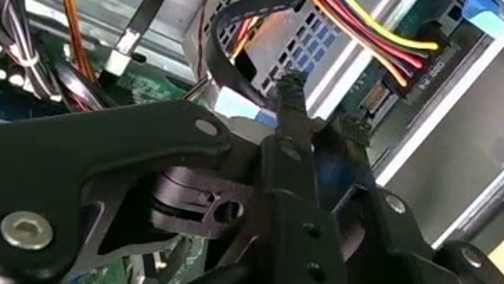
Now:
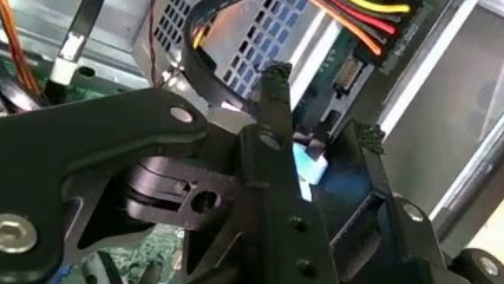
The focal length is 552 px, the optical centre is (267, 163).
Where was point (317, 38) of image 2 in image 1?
[350, 61]
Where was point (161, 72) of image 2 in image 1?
[206, 69]
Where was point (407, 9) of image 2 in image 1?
[436, 46]
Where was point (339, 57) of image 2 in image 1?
[369, 81]
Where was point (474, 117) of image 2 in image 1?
[500, 143]
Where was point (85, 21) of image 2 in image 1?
[143, 19]
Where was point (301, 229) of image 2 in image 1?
on the gripper
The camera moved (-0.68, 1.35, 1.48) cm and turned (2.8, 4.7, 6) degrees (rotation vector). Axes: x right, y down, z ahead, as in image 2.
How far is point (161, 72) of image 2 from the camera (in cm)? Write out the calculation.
Match in image 1: (206, 69)
Lens distortion: small
Without the rotation = (206, 69) rotated by (-2.8, -4.7, -6) degrees = (152, 105)
Parallax in y = 105 − 72 = 33 px
Pixels from centre = 105 − 163 = -58 px
Depth = (focal length × move down − pixels from centre × move ahead) ÷ parallax = (552 × 1.35 − (-58) × 1.48) ÷ 33 = (745.2 − (-85.84)) ÷ 33 = 831.04 ÷ 33 = 25.2 cm
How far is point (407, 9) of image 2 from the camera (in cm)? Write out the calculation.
Match in image 1: (436, 46)
Lens distortion: small
Without the rotation = (436, 46) rotated by (-2.8, -4.7, -6) degrees = (375, 62)
Parallax in y = 62 − 9 = 53 px
Pixels from centre = 62 − 163 = -101 px
Depth = (focal length × move down − pixels from centre × move ahead) ÷ parallax = (552 × 1.35 − (-101) × 1.48) ÷ 53 = (745.2 − (-149.48)) ÷ 53 = 894.68 ÷ 53 = 16.9 cm
